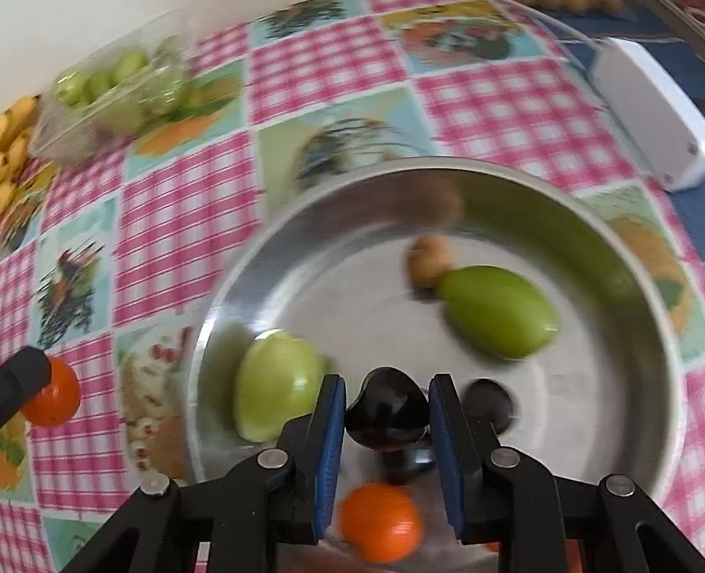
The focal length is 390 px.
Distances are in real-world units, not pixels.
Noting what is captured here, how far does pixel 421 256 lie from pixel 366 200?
0.042 metres

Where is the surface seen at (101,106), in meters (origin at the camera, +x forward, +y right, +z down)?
(0.253, -0.218, -0.152)

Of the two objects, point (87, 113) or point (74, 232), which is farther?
point (74, 232)

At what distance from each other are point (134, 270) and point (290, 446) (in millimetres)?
217

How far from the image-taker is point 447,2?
11.70 inches

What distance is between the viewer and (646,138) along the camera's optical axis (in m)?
0.191

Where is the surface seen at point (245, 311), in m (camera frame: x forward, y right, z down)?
(0.194, -0.055, 0.013)

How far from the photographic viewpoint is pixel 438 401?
0.105 metres

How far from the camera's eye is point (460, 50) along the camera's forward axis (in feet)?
0.846

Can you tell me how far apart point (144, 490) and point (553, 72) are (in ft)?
1.103

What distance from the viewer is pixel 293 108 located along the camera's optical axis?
0.872 feet

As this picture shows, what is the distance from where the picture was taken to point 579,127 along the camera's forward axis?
0.216 meters

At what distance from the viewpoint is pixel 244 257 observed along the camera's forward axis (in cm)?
18.9

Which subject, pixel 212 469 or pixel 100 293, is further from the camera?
pixel 100 293

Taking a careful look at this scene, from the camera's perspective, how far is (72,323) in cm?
24.4

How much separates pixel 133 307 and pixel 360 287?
6.21 inches

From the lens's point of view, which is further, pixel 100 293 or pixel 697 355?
pixel 100 293

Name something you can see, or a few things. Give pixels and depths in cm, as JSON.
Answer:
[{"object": "white box", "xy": [659, 125], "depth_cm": 17.5}, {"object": "small brown fruit", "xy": [430, 258], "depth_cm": 18.1}, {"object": "dark plum", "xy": [388, 412], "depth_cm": 11.9}]
